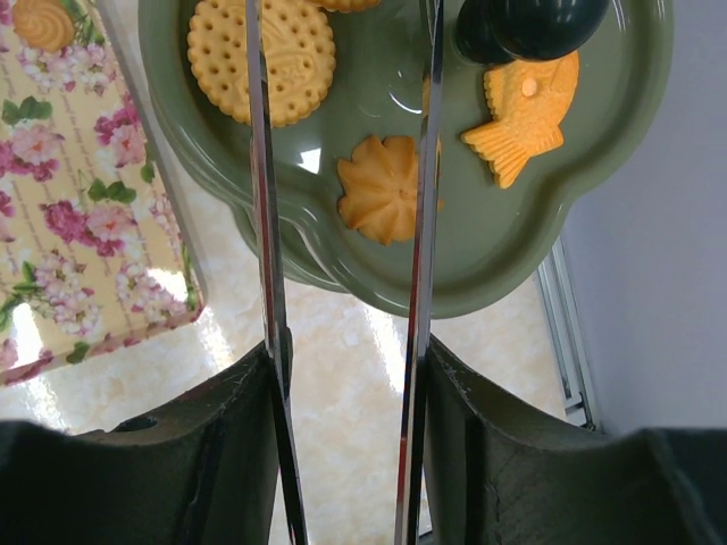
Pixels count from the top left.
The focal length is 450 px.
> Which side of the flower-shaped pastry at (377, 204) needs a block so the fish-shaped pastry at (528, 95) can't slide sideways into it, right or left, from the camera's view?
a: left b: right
b
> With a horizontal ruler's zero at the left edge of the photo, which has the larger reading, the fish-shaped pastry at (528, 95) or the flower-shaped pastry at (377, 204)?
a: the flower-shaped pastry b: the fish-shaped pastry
b
